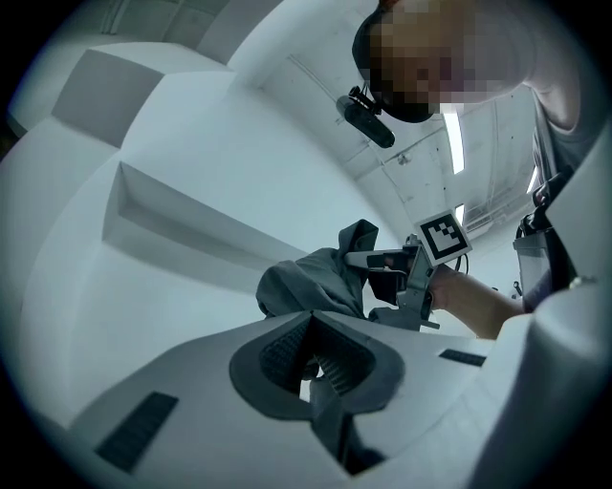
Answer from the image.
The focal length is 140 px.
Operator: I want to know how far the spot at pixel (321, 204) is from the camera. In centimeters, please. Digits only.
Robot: 77.0
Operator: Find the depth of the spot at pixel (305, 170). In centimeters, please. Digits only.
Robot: 81.1
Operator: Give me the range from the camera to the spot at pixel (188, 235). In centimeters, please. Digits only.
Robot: 37.5
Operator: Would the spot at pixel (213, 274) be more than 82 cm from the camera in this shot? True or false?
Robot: False
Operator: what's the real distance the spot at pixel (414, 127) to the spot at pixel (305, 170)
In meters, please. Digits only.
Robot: 1.853
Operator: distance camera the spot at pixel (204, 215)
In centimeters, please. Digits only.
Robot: 33.8
